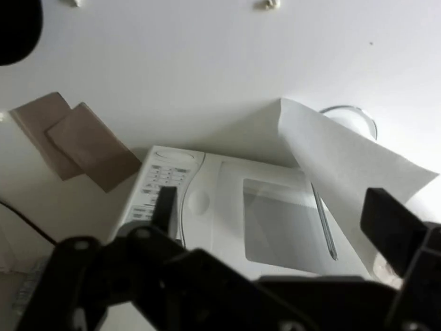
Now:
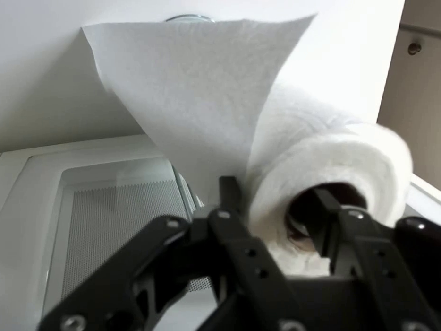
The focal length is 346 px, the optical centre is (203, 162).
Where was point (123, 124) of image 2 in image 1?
[276, 157]
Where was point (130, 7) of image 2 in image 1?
[312, 92]
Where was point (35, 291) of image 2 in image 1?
[241, 243]
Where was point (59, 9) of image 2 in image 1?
[271, 84]
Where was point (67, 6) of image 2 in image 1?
[276, 83]
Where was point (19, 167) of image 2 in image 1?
[217, 167]
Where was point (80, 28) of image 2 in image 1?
[279, 98]
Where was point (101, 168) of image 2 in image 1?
[263, 183]
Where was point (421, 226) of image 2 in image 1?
on the gripper
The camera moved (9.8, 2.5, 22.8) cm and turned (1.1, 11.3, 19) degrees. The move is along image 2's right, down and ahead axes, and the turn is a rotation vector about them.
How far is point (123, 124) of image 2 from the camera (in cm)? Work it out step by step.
Match in image 1: (276, 157)
Lens distortion: small
With the camera's turn undone = (276, 157) rotated by (-1.1, -11.3, -19) degrees = (204, 152)
Disparity in x = 204 - 123 = 81 px
Pixels from centre = 204 - 203 = 1 px
Depth = (focal length * move right - pixels from centre * move ahead) / disparity = (346 * 9.8 - 1 * 22.8) / 81 = (3390.8 - 22.8) / 81 = 3368 / 81 = 41.6 cm
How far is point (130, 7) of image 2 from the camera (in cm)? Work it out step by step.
Match in image 1: (312, 92)
Lens distortion: small
With the camera's turn undone = (312, 92) rotated by (-1.1, -11.3, -19) degrees = (215, 82)
Disparity in x = 215 - 130 = 85 px
Pixels from centre = 215 - 203 = 12 px
Depth = (focal length * move right - pixels from centre * move ahead) / disparity = (346 * 9.8 - 12 * 22.8) / 85 = (3390.8 - 273.6) / 85 = 3117.2 / 85 = 36.7 cm
